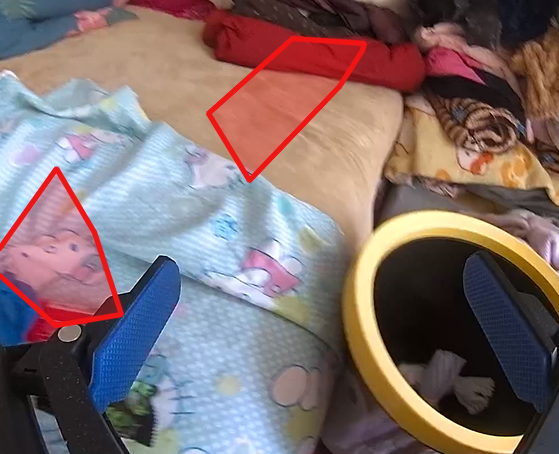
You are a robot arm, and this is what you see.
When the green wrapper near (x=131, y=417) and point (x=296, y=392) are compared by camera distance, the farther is point (x=296, y=392).
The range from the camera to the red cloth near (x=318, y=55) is 26.9 in.
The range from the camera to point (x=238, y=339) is 9.5 in.
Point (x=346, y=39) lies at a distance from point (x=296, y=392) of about 29.4 in.
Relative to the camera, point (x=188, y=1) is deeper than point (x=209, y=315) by 28.8 in.
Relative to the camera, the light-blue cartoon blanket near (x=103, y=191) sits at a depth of 11.8 in.
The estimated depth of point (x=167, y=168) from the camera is 13.6 in.
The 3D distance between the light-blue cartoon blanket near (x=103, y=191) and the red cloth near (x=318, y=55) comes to 22.4 in.
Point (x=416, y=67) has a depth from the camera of 28.6 in.
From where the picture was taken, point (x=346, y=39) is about 28.1 in away.
